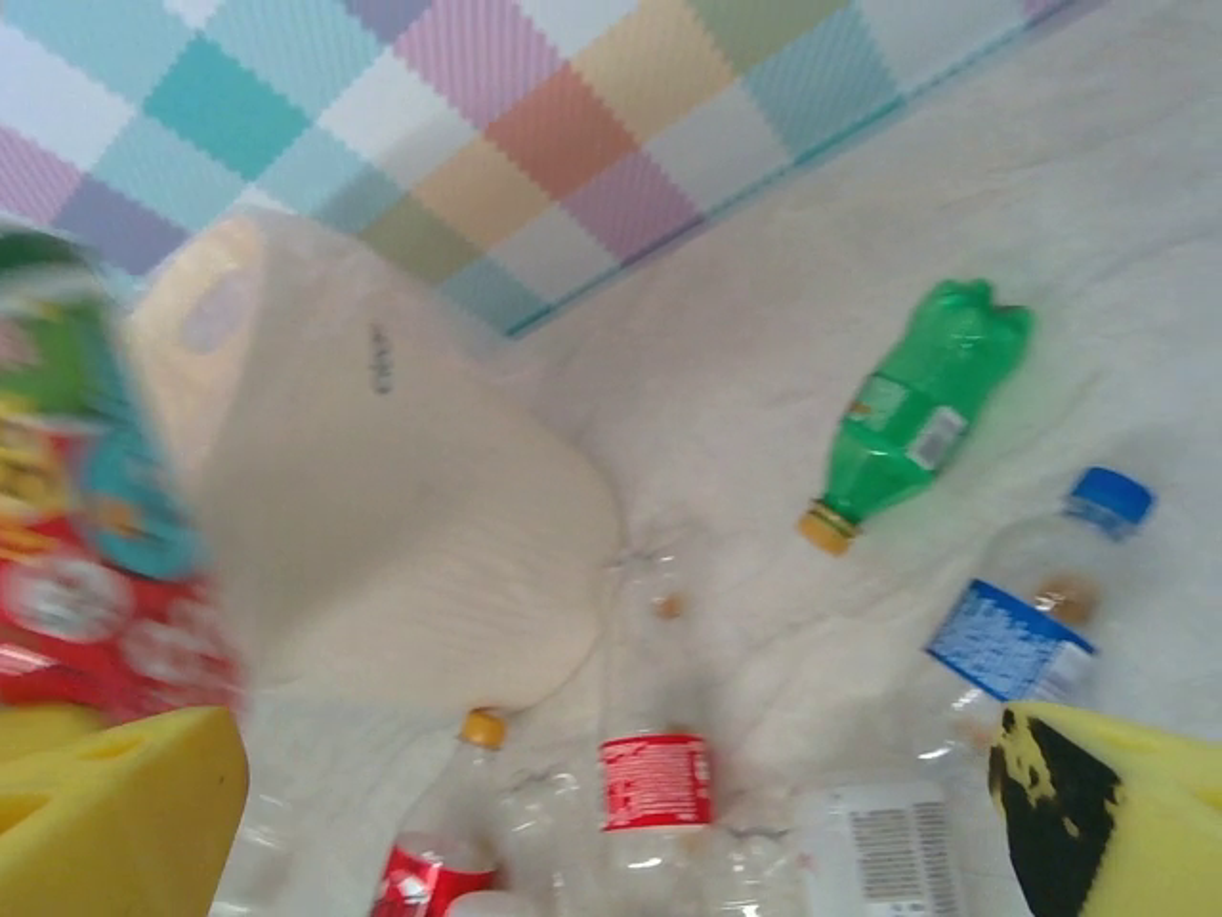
Suppose the blue-capped bottle near column 1012, row 640 gets nudged to the right in the picture; would it end up more centred?
Answer:
no
For someone standing behind the camera and facing the same way, is the green bottle near column 913, row 409 to their right or left of the blue cap near column 1104, row 488?
Answer:
left
Measuring horizontal pixel position from the image's left edge, is the blue cap near column 1104, row 488 farther from that edge than the green bottle near column 913, row 409?
Answer:
yes
